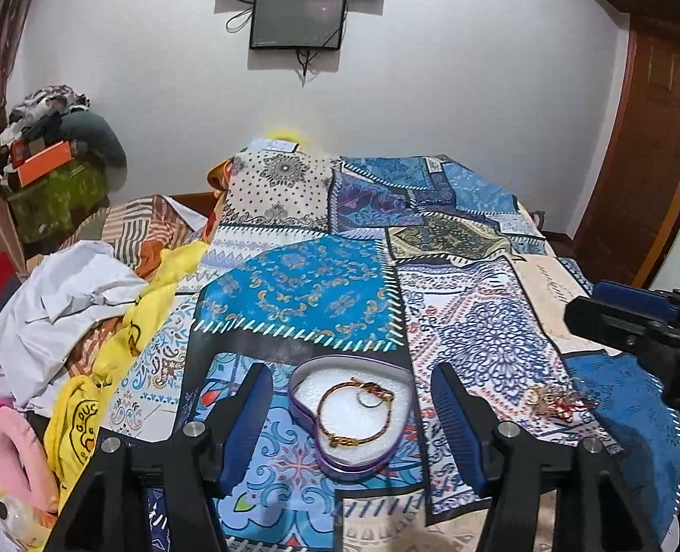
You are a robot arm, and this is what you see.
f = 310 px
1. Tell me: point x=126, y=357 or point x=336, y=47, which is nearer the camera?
point x=126, y=357
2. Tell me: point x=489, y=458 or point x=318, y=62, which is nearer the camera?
point x=489, y=458
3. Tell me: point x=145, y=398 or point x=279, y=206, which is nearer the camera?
point x=145, y=398
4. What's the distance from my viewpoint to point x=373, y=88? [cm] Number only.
125.2
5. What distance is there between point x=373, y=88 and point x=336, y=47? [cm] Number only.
28.1
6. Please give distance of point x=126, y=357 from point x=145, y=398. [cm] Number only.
16.9
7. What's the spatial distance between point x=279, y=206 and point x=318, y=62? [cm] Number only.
100.4
